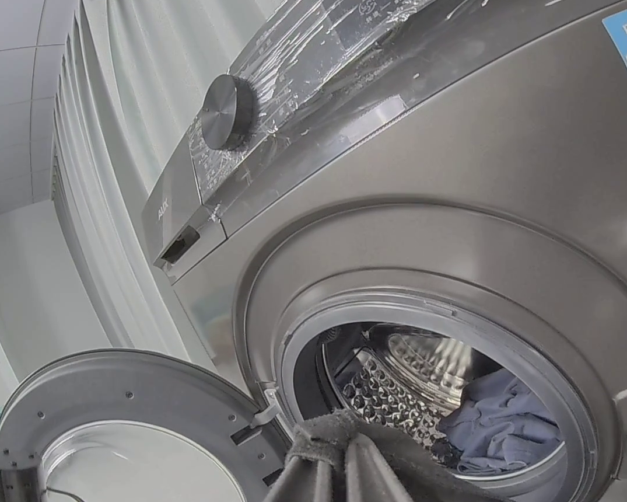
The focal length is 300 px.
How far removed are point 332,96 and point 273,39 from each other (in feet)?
0.237

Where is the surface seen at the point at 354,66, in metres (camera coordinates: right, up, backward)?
(0.022, 0.103, -0.155)

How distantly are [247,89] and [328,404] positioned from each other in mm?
375

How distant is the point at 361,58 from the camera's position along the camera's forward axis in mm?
150

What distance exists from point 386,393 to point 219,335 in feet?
1.240

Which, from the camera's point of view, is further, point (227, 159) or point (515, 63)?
point (227, 159)

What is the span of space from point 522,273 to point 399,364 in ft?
1.667

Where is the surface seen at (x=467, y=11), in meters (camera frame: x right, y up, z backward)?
(0.071, 0.116, -0.113)

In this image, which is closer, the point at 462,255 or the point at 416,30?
the point at 416,30

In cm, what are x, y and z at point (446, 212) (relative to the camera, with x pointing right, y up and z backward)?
(7.6, 2.3, -16.4)

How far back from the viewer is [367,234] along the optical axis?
20.5 cm

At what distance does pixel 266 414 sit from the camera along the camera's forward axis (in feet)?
1.176

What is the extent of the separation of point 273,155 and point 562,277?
200 mm

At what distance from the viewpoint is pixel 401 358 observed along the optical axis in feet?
1.949

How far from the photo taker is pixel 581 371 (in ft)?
0.444

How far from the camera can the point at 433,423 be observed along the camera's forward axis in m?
0.507

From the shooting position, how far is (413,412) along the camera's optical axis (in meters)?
0.540

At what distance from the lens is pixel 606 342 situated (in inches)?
4.80

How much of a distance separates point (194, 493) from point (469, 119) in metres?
0.477

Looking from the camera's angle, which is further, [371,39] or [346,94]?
[346,94]

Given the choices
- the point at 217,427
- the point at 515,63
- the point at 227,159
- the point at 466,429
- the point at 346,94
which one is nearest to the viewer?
the point at 515,63

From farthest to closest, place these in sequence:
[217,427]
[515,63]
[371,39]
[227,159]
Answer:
1. [217,427]
2. [227,159]
3. [371,39]
4. [515,63]

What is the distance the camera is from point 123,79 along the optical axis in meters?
1.202
